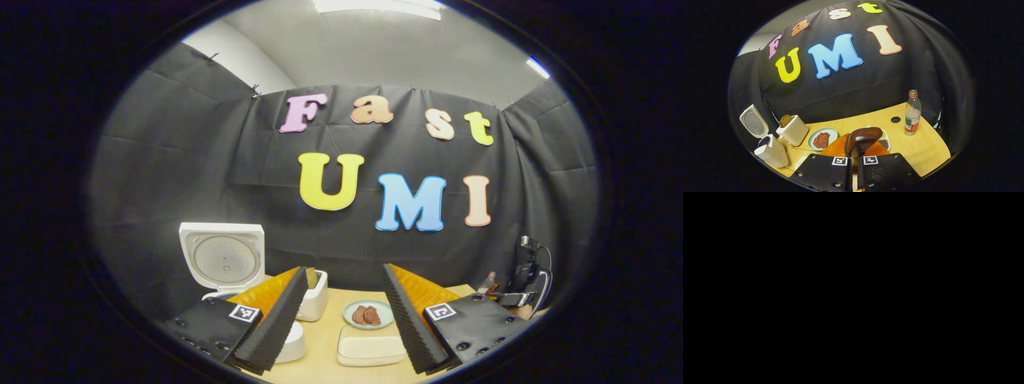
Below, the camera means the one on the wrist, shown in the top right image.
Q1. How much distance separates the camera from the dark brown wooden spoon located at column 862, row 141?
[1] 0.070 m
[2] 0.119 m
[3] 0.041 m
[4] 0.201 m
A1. 1

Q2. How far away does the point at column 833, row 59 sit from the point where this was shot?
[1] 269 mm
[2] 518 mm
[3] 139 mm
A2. 2

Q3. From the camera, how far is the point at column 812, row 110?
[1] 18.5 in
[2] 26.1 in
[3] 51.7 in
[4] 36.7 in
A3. 2

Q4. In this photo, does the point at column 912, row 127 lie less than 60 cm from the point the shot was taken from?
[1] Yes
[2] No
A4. 1

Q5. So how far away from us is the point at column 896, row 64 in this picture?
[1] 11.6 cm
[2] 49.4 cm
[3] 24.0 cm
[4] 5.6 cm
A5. 2

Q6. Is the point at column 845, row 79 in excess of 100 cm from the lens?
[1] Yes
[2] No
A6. 2

